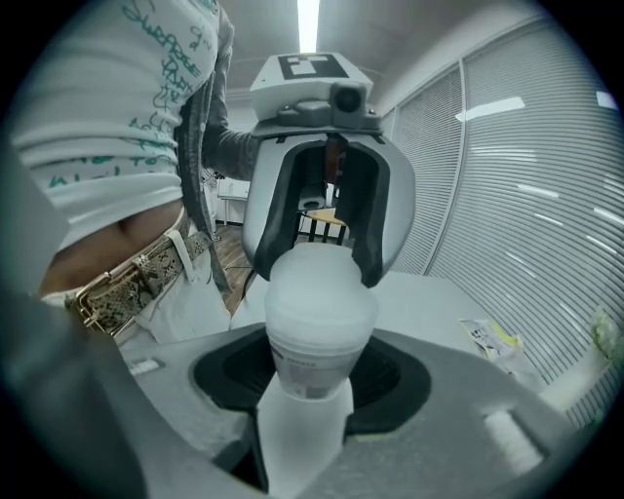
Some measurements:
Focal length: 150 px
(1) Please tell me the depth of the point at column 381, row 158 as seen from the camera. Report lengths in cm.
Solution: 8.2 cm.
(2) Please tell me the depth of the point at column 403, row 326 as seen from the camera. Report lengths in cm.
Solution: 35.2 cm.
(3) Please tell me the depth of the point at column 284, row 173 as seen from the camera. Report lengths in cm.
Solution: 7.8 cm.
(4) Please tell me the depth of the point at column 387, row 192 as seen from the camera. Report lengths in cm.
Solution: 7.4 cm.
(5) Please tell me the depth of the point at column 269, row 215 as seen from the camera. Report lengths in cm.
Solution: 6.8 cm.
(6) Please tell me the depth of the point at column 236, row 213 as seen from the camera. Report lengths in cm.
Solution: 296.9 cm.
